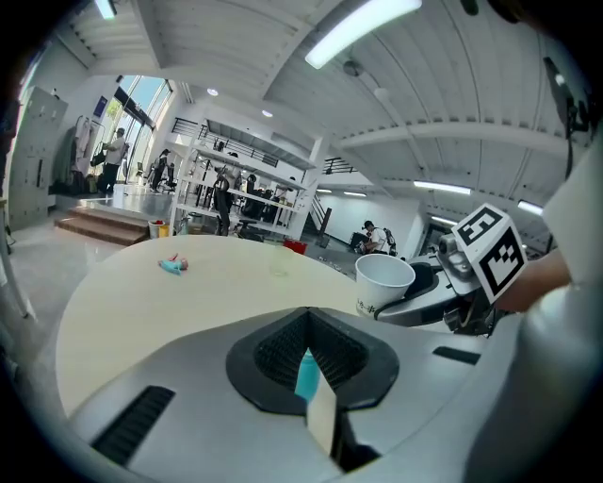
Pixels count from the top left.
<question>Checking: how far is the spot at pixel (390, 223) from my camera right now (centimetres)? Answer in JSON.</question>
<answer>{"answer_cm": 461}</answer>
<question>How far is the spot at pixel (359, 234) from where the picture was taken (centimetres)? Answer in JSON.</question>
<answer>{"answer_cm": 537}</answer>
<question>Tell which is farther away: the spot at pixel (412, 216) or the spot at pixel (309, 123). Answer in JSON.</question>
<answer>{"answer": "spot at pixel (412, 216)"}</answer>
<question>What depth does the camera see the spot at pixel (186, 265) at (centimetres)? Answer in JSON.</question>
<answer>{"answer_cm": 34}</answer>
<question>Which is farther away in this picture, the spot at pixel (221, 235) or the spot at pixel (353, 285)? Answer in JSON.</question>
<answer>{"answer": "spot at pixel (221, 235)"}</answer>
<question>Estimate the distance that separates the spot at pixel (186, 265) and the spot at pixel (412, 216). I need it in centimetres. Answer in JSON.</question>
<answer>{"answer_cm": 549}</answer>
